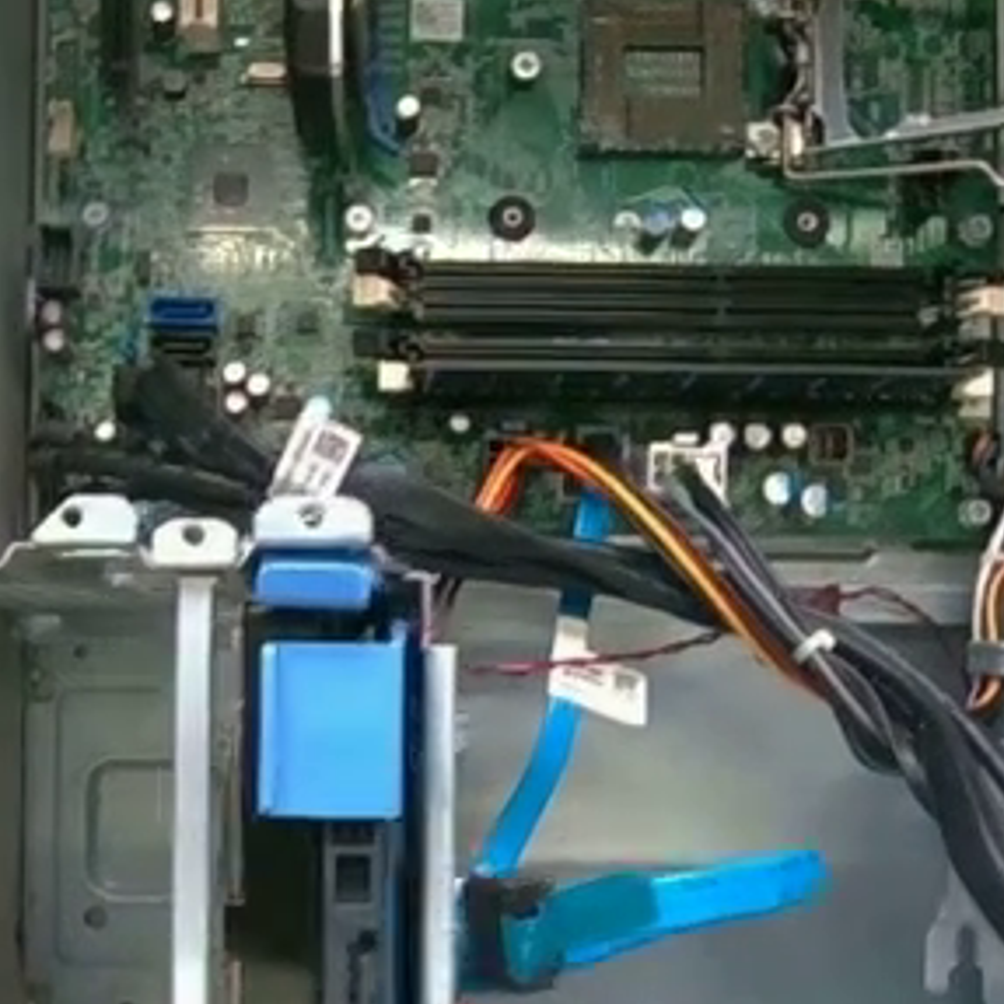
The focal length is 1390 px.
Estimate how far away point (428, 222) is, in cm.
34.9
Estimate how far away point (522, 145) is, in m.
0.351
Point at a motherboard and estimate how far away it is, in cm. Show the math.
Location: (460, 127)
Edges: (45, 153), (999, 182)
Size in pixels = sqrt((999 - 45)^2 + (182 - 153)^2) = 954 px
Actual size ≈ 24.1 cm
Distance = focal length * actual size / size in pixels = 1390 * 24.1 / 954 = 35.1 cm
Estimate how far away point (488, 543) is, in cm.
28.6
